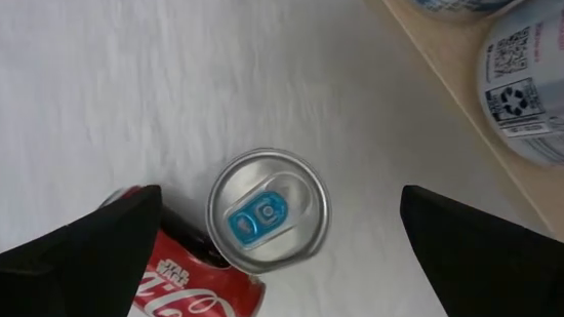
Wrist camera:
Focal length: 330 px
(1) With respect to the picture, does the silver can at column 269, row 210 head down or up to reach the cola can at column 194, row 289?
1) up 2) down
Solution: 2
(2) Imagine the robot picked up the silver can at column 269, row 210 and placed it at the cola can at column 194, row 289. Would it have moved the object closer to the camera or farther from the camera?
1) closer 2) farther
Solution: 2
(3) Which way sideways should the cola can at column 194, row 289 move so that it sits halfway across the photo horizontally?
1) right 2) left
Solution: 1
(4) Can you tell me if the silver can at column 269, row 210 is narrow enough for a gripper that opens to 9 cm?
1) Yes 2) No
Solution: 1
